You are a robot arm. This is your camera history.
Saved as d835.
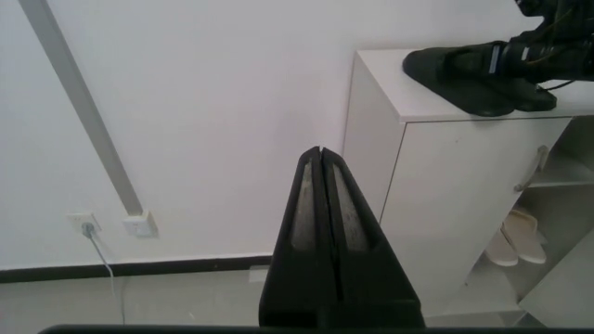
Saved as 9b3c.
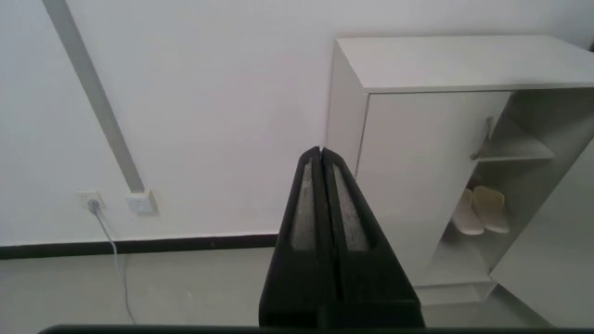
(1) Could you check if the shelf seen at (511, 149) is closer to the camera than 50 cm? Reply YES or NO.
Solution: NO
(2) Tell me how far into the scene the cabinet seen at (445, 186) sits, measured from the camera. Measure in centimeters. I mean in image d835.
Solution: approximately 46.8 cm
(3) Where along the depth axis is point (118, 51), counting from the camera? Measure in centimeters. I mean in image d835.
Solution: approximately 56.9 cm
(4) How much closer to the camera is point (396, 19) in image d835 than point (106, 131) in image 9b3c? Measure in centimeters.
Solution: 18.8 cm
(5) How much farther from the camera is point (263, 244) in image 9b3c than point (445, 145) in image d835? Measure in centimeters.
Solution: 72.0 cm
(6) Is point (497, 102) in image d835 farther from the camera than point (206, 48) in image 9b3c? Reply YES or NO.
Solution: NO
